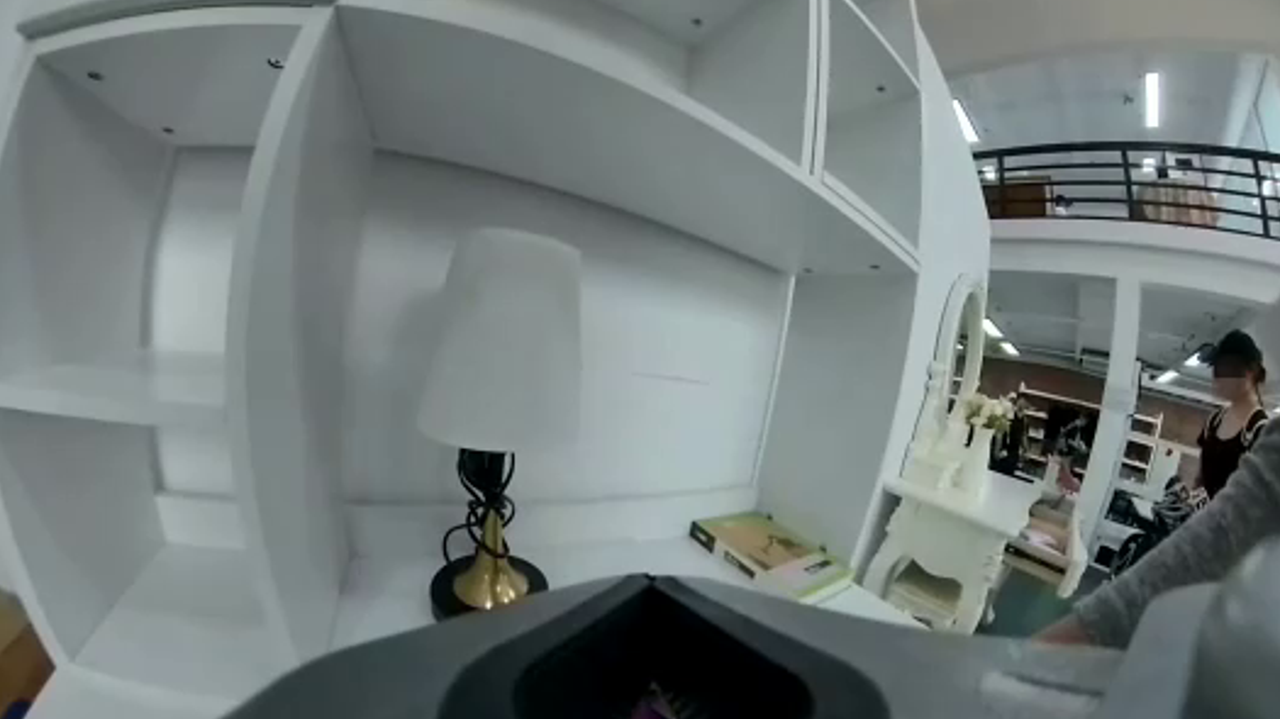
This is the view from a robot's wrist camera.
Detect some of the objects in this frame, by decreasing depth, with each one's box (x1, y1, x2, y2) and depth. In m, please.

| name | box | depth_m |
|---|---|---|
| oval white mirror | [907, 275, 985, 485] | 1.202 |
| white flower vase | [958, 427, 995, 500] | 1.071 |
| white vanity table | [866, 473, 1041, 634] | 0.927 |
| green book | [690, 512, 853, 602] | 0.531 |
| white table lamp | [417, 229, 580, 619] | 0.267 |

